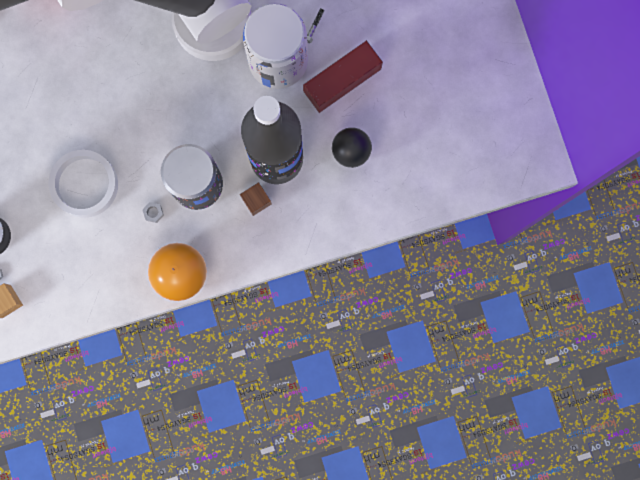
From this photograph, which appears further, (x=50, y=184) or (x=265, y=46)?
(x=50, y=184)

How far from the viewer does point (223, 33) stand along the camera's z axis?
1467mm

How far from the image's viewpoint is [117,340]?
2.22 m

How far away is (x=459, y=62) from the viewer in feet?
5.09

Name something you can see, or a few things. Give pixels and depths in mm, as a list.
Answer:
- nut (148, 208): 1514 mm
- cube (255, 199): 1495 mm

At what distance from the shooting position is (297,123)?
134.1 centimetres

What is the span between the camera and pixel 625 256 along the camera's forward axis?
2.24 m

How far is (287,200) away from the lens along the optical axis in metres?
1.53

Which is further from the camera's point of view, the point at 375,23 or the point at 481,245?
the point at 481,245

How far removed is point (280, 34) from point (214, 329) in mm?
941

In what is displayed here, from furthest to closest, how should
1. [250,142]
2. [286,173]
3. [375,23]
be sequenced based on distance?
1. [375,23]
2. [286,173]
3. [250,142]

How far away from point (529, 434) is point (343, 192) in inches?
35.63

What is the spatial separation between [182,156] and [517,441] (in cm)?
110.1

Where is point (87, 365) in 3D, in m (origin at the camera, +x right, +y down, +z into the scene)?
(-0.479, 0.259, 2.211)

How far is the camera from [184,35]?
4.982 ft

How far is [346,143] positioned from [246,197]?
0.16 metres

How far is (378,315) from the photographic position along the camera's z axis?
7.294 feet

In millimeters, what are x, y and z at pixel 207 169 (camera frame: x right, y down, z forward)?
(-149, -93, 1420)
